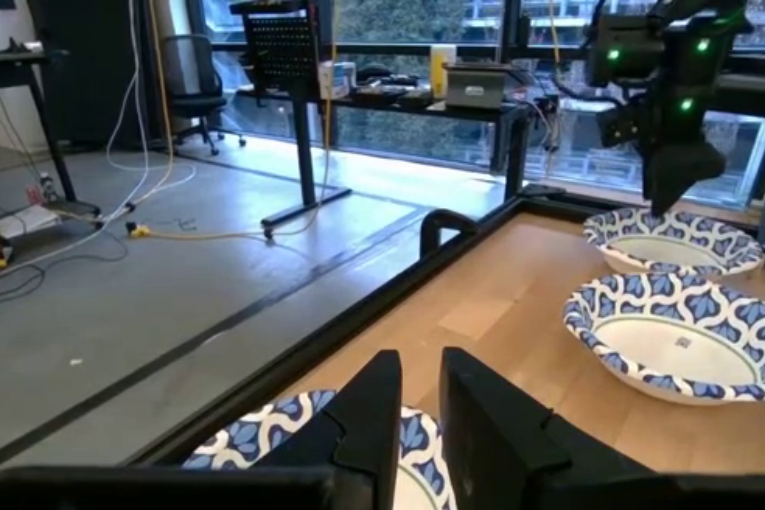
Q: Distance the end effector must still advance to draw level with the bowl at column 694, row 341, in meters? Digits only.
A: 0.311
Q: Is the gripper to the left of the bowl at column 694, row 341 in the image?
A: Yes
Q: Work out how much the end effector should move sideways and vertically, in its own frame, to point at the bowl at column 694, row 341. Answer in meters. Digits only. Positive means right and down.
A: [0.276, 0.147]
